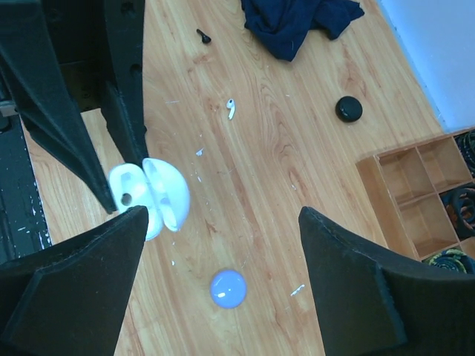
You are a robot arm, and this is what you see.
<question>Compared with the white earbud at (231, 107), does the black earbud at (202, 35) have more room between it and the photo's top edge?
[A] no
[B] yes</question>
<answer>A</answer>
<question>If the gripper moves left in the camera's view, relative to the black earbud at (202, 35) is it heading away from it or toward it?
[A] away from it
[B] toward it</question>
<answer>B</answer>
